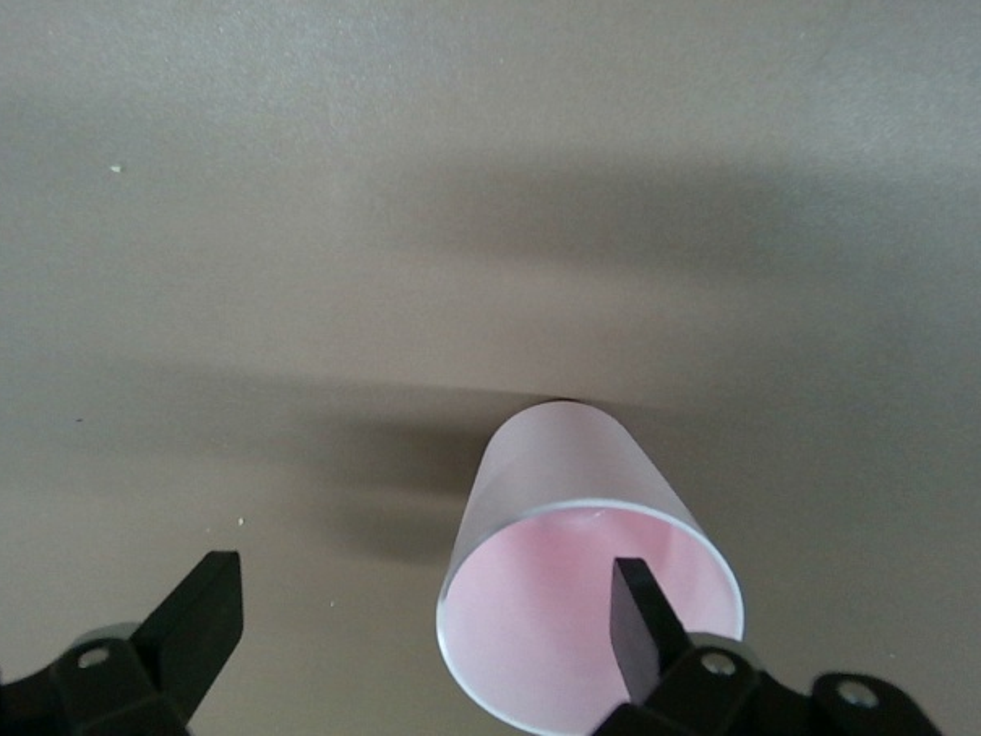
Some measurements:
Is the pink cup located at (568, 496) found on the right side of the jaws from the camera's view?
Yes.
